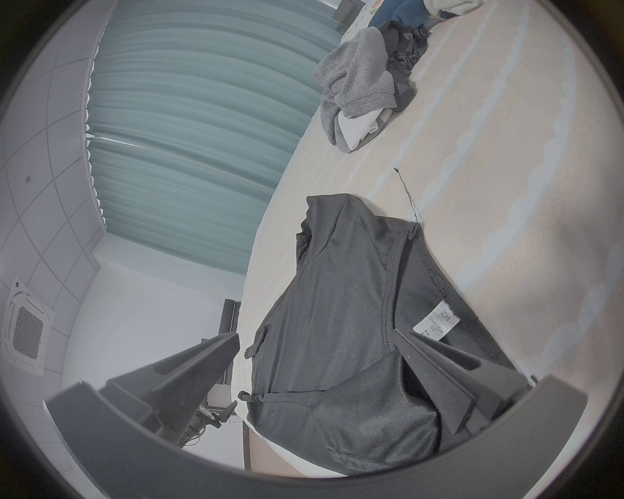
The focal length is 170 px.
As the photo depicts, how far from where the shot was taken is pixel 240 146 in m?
1.25

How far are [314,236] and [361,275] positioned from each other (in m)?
0.15

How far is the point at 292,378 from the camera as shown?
243 mm

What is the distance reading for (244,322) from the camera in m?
0.82

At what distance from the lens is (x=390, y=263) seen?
0.493 feet

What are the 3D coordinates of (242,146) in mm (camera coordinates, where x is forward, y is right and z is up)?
(1256, -599, 899)

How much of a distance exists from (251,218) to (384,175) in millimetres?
1845

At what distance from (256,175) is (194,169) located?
2.051 feet

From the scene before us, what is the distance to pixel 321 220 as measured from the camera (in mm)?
304

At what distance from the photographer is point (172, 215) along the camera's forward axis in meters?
1.66

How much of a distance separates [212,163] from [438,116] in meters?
1.73

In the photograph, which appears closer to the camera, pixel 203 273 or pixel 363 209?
pixel 363 209

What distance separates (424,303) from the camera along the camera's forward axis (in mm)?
112

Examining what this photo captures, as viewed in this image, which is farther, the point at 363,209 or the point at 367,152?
the point at 367,152

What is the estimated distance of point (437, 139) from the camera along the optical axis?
13.3cm

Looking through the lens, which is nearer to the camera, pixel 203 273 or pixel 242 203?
pixel 242 203

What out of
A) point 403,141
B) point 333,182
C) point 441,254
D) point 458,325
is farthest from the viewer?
point 333,182

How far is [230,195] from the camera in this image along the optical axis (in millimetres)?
1596

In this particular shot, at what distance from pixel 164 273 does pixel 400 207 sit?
2904mm

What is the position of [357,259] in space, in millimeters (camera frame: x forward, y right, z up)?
(197, 55, -11)

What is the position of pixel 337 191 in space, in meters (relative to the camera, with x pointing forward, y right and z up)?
(0.306, 0.049, 0.109)

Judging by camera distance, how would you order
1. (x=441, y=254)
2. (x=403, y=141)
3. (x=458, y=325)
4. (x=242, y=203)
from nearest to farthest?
(x=458, y=325), (x=441, y=254), (x=403, y=141), (x=242, y=203)

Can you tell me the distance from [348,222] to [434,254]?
126 millimetres
